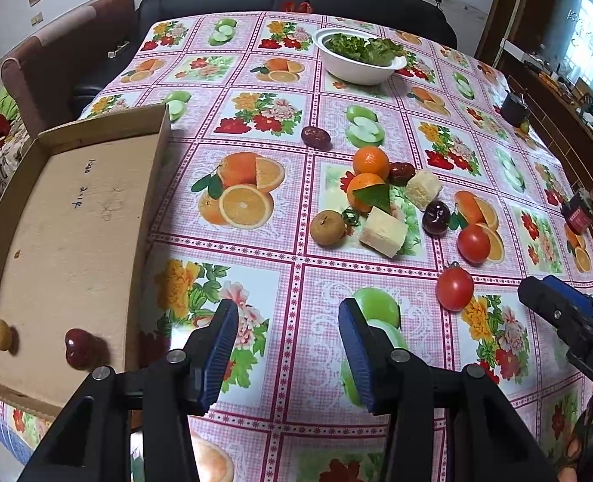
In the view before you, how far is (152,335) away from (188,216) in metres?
0.103

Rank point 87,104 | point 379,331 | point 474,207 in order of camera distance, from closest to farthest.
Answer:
1. point 379,331
2. point 474,207
3. point 87,104

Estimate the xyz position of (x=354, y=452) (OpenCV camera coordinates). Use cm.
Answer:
(3.9, 13.8, 13.0)

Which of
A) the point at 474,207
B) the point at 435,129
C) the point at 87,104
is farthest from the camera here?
the point at 87,104

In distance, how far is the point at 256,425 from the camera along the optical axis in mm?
137

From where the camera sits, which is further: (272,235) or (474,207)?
(474,207)

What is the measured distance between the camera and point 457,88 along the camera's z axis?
0.403 m

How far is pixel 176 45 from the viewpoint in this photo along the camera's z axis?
36.8cm

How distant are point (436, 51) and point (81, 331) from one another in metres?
0.731

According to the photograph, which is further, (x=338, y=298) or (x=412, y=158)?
(x=412, y=158)

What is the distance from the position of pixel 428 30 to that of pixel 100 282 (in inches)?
69.82

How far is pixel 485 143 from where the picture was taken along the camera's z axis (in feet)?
1.037

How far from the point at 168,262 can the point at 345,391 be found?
16.0cm

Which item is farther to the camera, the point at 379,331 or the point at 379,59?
the point at 379,59

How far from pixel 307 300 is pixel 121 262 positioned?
150mm

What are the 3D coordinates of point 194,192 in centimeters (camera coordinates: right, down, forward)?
(-9.3, -4.4, 22.6)

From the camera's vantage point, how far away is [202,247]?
200mm

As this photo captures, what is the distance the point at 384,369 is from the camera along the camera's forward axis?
0.073m

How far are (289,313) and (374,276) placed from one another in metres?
0.072

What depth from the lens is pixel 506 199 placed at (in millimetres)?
264

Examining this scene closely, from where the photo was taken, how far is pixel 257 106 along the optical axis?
29.9 centimetres

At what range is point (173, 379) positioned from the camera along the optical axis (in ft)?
0.214

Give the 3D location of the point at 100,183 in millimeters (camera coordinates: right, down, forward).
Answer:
(-201, -59, 215)
